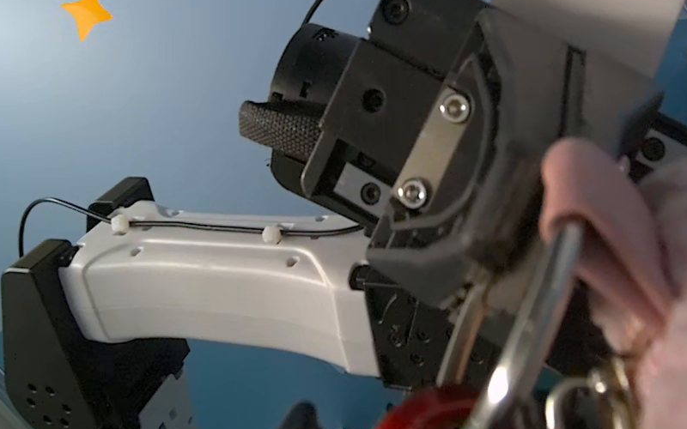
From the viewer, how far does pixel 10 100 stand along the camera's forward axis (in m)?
0.781

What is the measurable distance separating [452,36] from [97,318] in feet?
0.934

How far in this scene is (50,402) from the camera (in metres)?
0.388

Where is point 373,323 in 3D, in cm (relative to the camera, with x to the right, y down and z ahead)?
(1.6, 4.4, 28.0)

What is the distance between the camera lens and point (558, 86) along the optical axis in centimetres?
11.7

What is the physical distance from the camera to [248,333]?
1.069 ft

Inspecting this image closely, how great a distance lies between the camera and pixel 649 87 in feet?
0.413

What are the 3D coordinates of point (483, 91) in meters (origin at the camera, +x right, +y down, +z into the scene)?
(0.033, -0.027, 0.129)

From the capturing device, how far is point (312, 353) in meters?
0.312

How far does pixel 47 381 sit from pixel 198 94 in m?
0.466

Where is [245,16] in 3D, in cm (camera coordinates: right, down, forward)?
(-12.7, -24.8, 75.3)

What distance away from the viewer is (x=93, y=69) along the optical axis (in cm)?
77.0

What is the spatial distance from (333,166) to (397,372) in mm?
134

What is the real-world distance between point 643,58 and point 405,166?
0.067 meters

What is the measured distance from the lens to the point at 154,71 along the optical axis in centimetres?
77.1

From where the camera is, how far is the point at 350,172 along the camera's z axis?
7.25 inches
